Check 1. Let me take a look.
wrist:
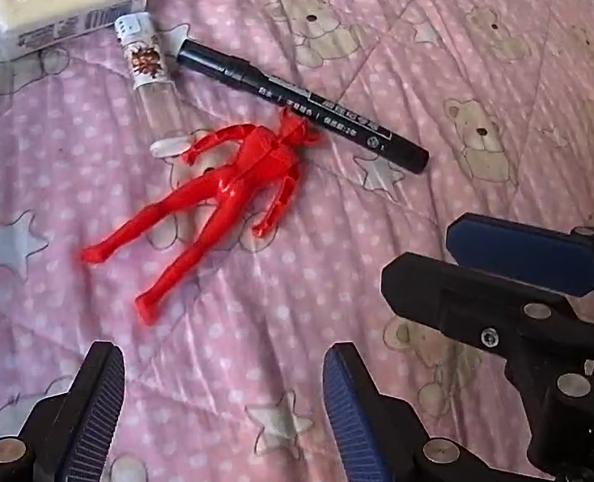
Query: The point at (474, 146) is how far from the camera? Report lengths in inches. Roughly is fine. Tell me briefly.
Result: 11 inches or so.
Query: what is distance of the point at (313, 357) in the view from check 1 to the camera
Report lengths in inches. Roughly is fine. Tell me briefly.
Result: 8 inches from the camera.
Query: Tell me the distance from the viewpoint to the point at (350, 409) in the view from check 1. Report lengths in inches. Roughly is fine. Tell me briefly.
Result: Somewhere near 4 inches.
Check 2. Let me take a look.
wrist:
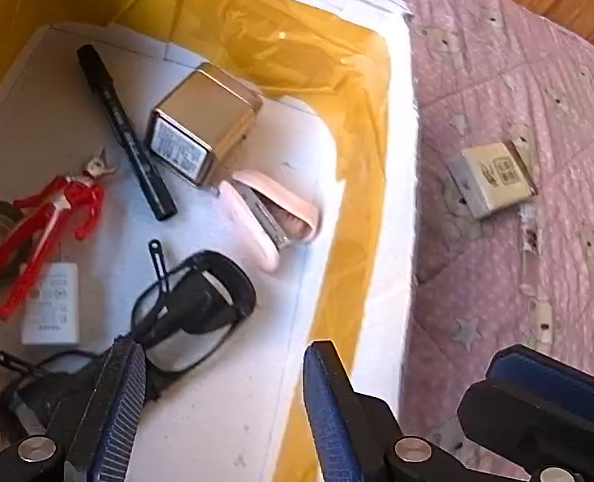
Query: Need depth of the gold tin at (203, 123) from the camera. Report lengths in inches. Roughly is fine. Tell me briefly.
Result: The depth is 11 inches.
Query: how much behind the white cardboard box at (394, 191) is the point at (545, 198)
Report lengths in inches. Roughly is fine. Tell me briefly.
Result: 9 inches farther.
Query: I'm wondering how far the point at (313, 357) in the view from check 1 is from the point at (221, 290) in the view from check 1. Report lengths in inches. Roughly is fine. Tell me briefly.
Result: Looks like 2 inches.
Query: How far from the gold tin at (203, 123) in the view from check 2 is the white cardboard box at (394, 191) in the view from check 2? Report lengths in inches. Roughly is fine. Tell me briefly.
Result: Best guess: 5 inches.
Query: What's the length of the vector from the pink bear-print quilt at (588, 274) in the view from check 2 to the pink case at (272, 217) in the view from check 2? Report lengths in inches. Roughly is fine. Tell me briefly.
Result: I get 13 inches.
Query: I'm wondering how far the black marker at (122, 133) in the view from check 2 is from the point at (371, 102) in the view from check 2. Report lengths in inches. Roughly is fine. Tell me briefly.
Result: ~6 inches
